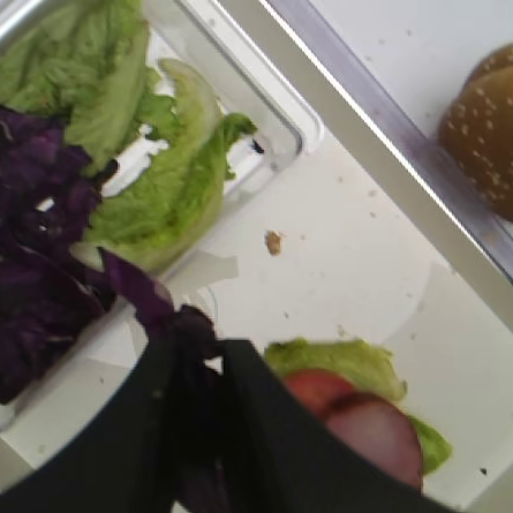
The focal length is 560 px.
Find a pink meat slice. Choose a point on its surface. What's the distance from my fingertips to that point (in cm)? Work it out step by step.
Where the fingertips would meet: pixel (201, 380), depth ≈ 12.1 cm
Pink meat slice: pixel (369, 423), depth ≈ 26.4 cm
Forward = object depth − fingertip depth = 26.4 − 12.1 = 14.3 cm
Right of the fingertips ≈ 7.9 cm
Down from the fingertips ≈ 5.3 cm
Total distance = √(forward² + right² + down²) = √(14.3² + 7.9² + 5.3²) = 17.2 cm
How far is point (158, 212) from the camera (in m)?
0.270
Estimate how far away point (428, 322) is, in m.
0.307
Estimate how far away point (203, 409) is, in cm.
11.8
